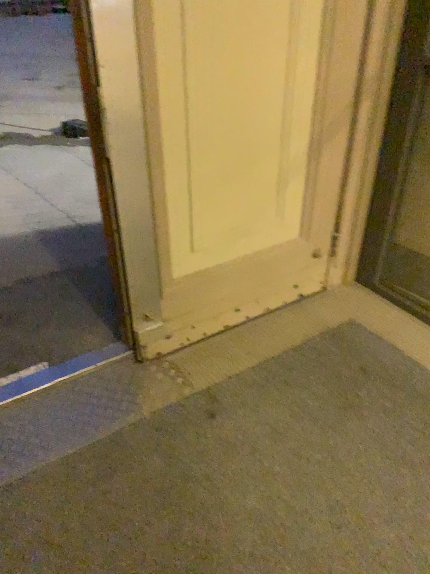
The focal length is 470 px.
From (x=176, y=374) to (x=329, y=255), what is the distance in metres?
1.05

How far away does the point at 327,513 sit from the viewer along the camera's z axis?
1506 millimetres

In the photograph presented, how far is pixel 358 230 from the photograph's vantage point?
98.0 inches

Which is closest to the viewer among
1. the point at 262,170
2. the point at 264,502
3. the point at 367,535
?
the point at 367,535

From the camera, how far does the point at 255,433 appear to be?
5.81 feet

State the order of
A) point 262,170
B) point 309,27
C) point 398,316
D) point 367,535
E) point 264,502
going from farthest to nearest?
1. point 398,316
2. point 262,170
3. point 309,27
4. point 264,502
5. point 367,535

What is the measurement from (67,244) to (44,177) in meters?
1.45

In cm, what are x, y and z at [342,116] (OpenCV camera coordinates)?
(57, -73, 210)

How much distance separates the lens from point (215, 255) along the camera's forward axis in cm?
206

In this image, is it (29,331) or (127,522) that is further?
(29,331)

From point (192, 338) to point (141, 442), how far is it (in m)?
0.58

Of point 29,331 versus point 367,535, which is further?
point 29,331

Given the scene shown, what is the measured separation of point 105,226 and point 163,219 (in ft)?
0.73

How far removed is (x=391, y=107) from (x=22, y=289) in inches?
80.7

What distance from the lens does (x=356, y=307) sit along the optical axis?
2443 millimetres

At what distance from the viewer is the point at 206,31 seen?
1.58 meters

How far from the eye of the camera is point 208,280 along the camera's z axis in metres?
2.10

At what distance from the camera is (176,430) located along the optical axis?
178cm

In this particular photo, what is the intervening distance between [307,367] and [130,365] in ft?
2.52

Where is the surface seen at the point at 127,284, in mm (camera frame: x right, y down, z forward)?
(-345, 16, 1894)

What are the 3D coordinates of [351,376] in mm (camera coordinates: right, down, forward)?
(584, 406, 2012)

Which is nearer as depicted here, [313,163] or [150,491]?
[150,491]

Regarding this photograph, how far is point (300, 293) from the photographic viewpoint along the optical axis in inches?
98.4
